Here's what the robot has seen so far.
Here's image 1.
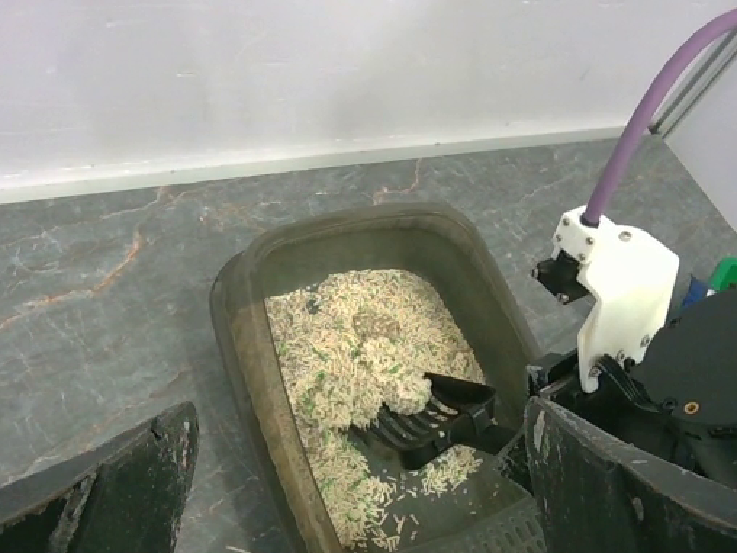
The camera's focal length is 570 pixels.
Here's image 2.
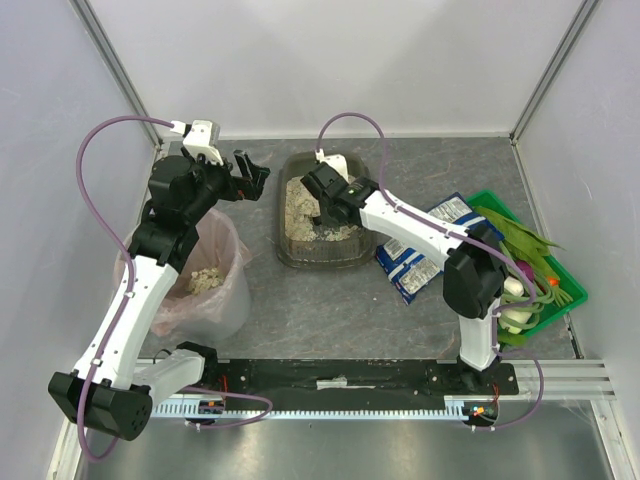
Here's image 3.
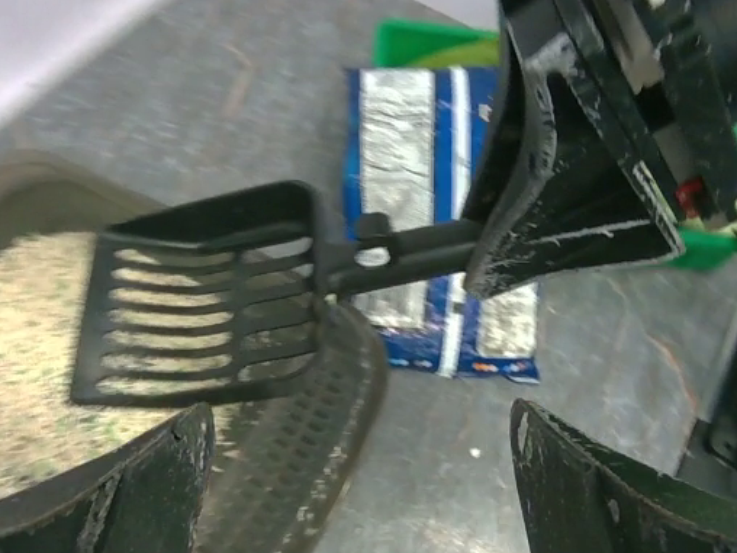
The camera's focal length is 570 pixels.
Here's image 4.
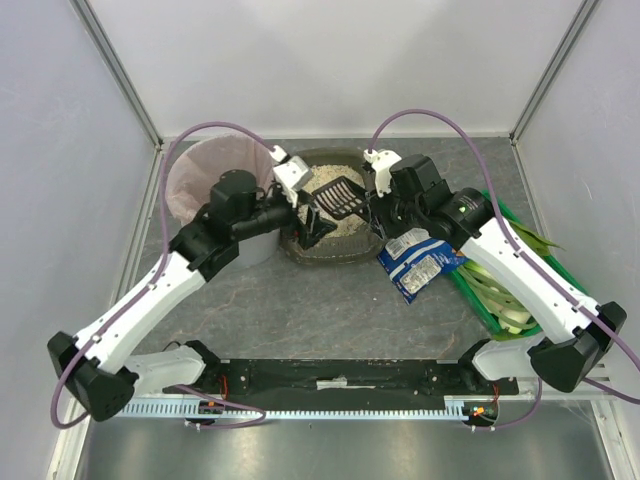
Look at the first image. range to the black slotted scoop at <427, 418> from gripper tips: 0.35 metres.
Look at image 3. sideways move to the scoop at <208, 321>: 0.07 metres to the left.
